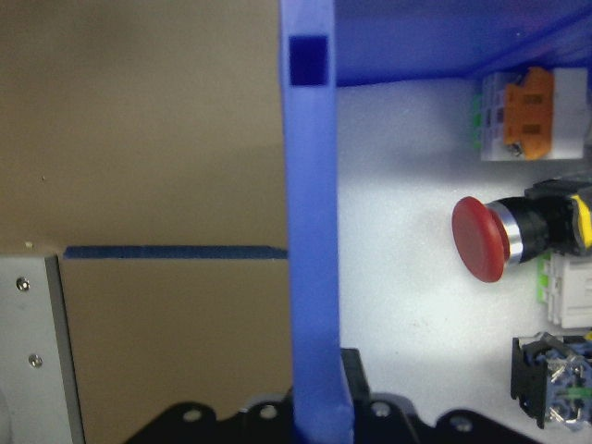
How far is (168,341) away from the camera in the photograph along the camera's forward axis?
321 millimetres

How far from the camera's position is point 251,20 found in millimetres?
277

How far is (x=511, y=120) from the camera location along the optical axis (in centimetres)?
22.5

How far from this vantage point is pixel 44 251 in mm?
318

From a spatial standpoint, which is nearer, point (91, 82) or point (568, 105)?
point (568, 105)

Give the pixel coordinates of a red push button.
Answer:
[480,240]

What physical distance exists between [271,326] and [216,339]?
0.043 meters

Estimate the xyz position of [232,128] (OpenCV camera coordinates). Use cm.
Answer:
(-4.5, -6.3, 29.0)

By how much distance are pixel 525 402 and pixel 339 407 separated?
21.6 centimetres

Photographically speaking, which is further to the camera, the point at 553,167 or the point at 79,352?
the point at 79,352

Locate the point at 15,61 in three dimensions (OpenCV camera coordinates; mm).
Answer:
(-199, -112, 298)

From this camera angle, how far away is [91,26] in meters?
0.288

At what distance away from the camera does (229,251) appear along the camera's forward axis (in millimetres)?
304

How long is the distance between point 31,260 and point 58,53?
0.146m

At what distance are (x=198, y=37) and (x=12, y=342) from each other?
256 millimetres

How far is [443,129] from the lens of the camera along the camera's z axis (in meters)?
0.253

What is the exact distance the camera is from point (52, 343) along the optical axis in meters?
0.309
